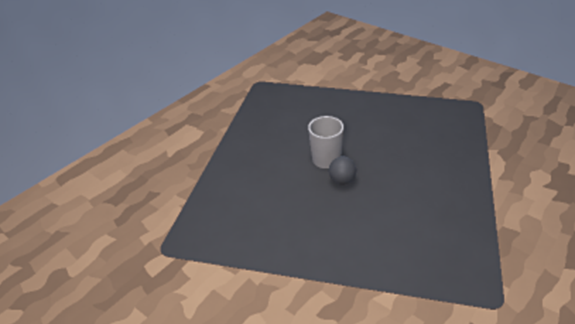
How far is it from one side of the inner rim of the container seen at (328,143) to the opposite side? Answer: 5 cm
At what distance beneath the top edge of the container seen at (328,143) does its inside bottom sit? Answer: 5 cm
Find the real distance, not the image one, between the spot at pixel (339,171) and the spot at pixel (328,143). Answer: 5 cm
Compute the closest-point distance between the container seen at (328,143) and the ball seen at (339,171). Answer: 1 cm
